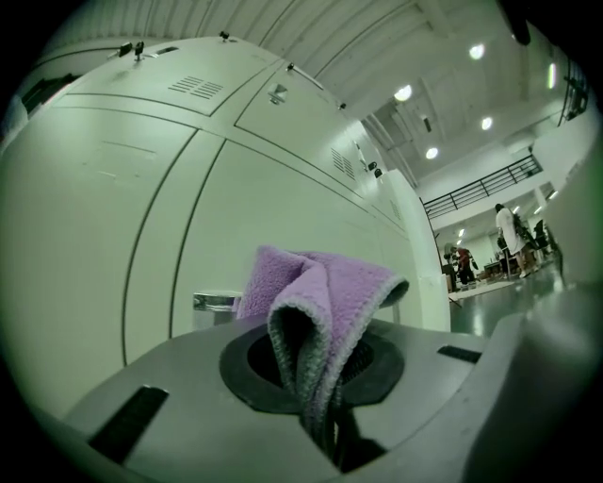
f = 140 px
Using depth, how far is pixel (188, 297) from pixel (334, 164) (mm)? about 277 millimeters
Distance, pixel (217, 270) to pixel (349, 203) (mm)? about 208 millimeters
Is pixel (325, 212) farther from the camera than pixel (384, 134), or is it the other way around? pixel (384, 134)
What's the depth of pixel (334, 164) in this frame (mm)? about 242 millimeters
